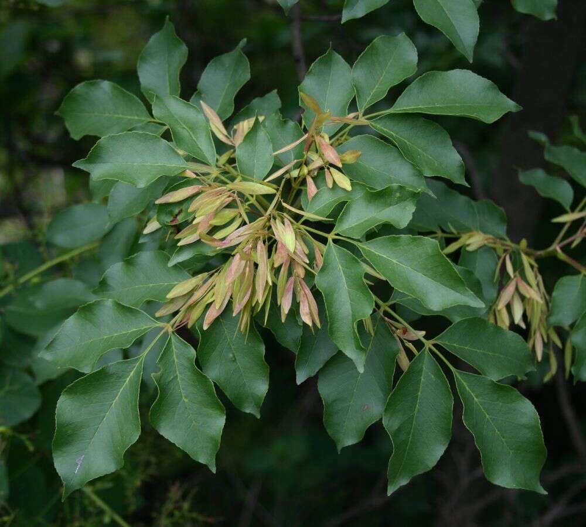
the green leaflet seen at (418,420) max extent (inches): 2.5
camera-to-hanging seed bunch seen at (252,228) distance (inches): 16.5
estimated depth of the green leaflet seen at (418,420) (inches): 17.5
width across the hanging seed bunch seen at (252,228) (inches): 3.0
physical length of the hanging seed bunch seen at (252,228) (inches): 4.5
